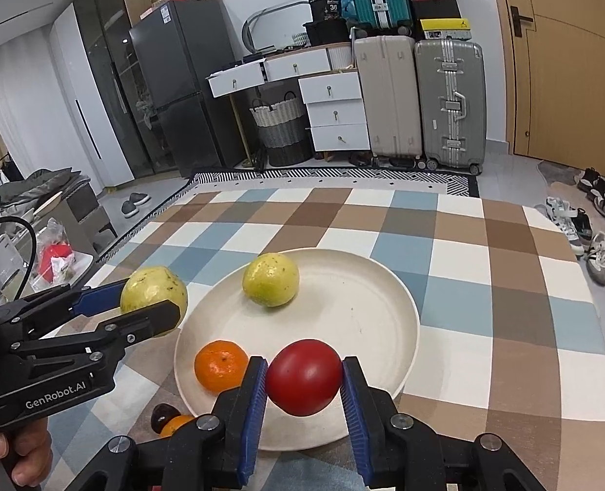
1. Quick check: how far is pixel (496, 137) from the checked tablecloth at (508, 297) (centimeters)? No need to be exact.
Estimated: 190 centimeters.
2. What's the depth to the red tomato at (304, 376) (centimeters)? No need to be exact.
10 centimeters.
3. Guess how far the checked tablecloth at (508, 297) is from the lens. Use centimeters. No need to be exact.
23 centimeters or so.
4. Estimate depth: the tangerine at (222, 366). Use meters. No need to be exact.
It's roughly 0.19 meters from the lens.
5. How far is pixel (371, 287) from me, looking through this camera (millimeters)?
Pixel (371, 287) sits about 262 millimeters away.
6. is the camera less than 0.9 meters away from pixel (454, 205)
Yes.
